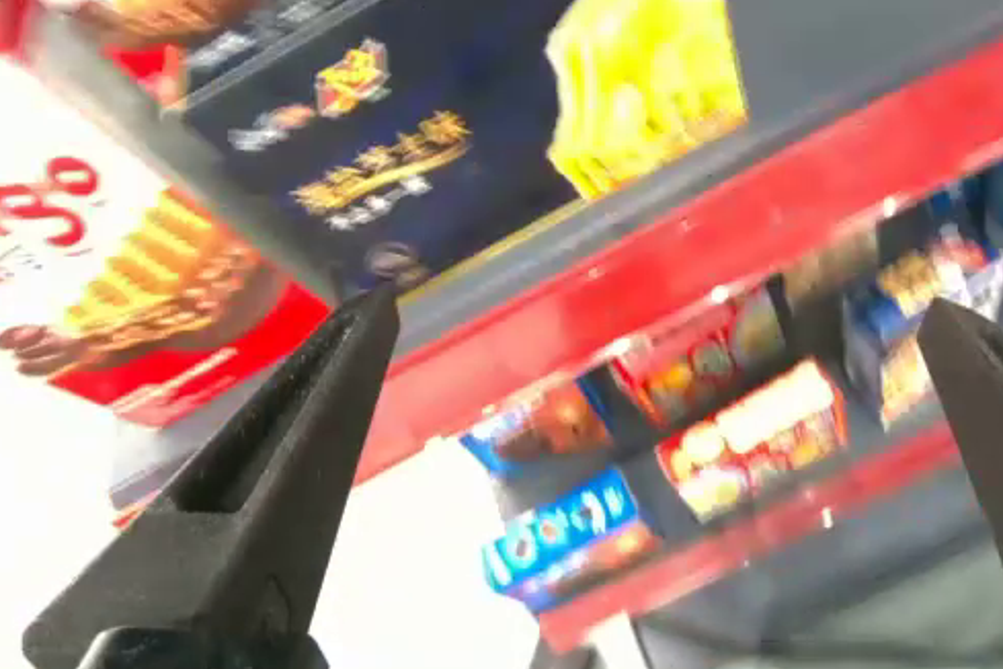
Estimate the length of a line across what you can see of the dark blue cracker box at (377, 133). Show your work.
Physical size ≈ 8.3 cm
Edge pixels: (202, 133), (550, 133)
Size in the image = 550 - 202 = 348 px
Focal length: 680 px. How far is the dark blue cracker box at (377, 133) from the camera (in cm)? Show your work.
Distance from the camera = focal length * physical size / size in the image = 680 * 8.3 / 348 = 16.2 cm
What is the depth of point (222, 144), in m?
0.16
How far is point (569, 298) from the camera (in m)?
0.20
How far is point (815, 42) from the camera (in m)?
0.21
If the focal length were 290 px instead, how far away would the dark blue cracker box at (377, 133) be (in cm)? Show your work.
Distance from the camera = focal length * physical size / size in the image = 290 * 8.3 / 348 = 6.9 cm
